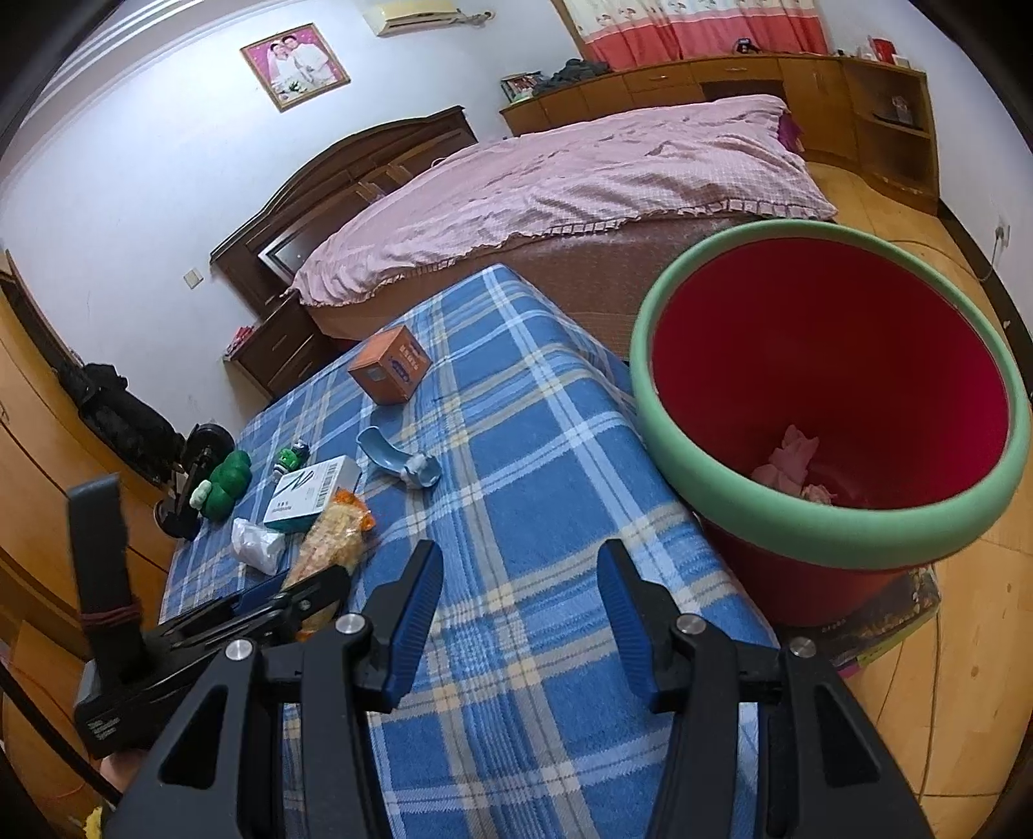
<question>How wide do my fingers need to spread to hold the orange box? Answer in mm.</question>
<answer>60</answer>
